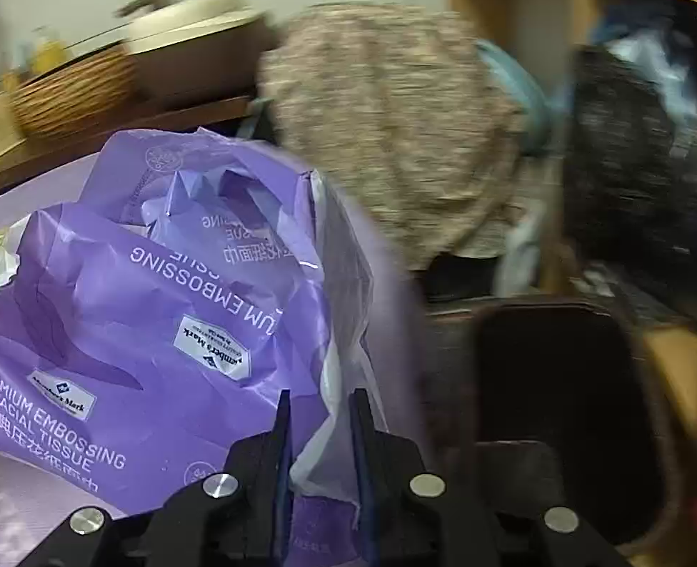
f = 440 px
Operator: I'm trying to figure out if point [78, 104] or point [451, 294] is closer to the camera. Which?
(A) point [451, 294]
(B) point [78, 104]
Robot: (B) point [78, 104]
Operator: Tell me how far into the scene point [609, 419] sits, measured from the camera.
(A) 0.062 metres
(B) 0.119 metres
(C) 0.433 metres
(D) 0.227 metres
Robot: (C) 0.433 metres
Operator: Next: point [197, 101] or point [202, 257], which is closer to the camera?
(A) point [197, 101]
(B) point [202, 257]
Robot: (B) point [202, 257]
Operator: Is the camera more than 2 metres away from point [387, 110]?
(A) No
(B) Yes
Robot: (A) No
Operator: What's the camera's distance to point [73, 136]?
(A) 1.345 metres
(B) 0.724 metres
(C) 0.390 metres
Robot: (B) 0.724 metres
